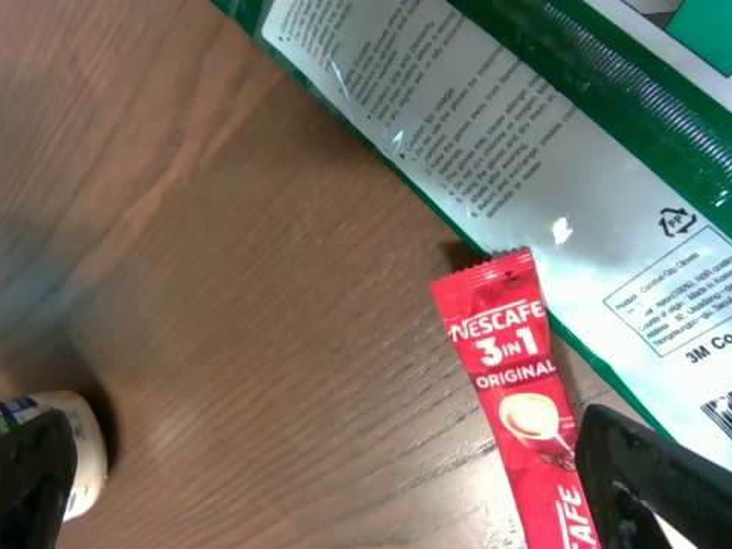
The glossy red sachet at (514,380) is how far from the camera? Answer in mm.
Roughly 162 millimetres.

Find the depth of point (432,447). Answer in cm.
I'd say 19.2 centimetres.

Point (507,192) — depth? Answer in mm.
Point (507,192) sits about 160 millimetres away.

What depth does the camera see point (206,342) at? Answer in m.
Maybe 0.227 metres.

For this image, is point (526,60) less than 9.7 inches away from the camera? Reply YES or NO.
YES

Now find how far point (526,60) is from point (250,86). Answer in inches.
Around 4.4 inches, point to point.

